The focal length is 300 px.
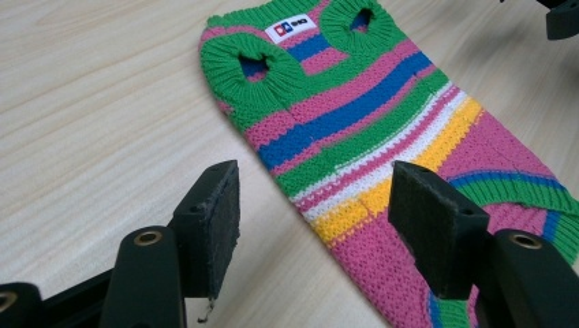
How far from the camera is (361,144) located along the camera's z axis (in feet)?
0.598

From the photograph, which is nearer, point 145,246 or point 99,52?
point 145,246

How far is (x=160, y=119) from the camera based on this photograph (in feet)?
0.559

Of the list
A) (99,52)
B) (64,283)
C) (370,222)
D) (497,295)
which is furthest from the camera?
(99,52)

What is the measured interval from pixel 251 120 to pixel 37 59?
13.1 cm

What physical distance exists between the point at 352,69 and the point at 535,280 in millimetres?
179

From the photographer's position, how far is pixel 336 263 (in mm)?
154

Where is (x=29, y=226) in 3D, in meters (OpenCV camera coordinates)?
(-0.118, 0.028, 0.134)

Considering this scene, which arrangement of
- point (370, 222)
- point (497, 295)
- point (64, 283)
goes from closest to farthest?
point (497, 295) → point (64, 283) → point (370, 222)

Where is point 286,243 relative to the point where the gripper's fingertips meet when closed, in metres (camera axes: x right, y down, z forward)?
(-0.011, 0.034, 0.040)

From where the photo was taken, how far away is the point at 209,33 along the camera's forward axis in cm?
18.9

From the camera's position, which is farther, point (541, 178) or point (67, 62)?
point (541, 178)

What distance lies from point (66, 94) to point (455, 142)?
0.788ft

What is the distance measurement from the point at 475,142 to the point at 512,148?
3.0 centimetres

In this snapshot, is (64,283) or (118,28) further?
(118,28)

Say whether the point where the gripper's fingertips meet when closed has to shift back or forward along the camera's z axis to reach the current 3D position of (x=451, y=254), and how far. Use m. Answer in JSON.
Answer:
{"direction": "back", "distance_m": 0.042}

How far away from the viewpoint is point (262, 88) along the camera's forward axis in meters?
0.183

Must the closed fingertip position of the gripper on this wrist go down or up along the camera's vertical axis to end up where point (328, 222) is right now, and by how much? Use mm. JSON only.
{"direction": "down", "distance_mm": 23}

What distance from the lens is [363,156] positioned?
17.9 cm

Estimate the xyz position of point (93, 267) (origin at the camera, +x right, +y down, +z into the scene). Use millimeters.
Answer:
(-88, 46, 132)

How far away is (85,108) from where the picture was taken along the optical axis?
164 mm

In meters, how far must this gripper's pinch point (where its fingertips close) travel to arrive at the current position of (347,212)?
0.053

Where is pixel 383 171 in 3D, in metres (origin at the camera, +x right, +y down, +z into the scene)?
(0.056, 0.004, 0.177)

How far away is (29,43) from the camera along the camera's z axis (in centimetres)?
17.6

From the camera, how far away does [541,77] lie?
263mm

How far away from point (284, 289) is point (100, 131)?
12.8 cm

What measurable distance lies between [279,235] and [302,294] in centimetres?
3.1
